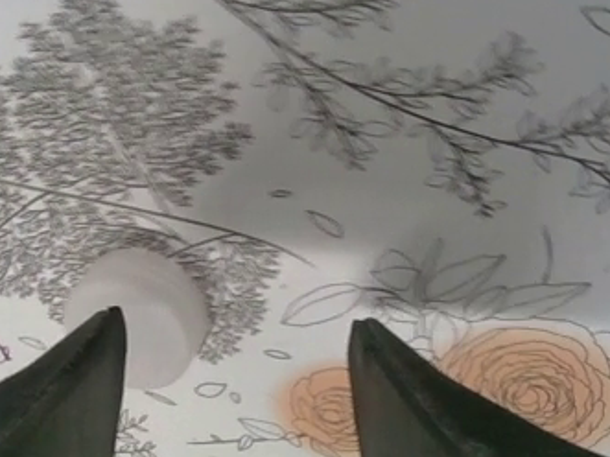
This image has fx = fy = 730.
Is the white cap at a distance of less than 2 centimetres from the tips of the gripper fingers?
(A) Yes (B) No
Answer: (B)
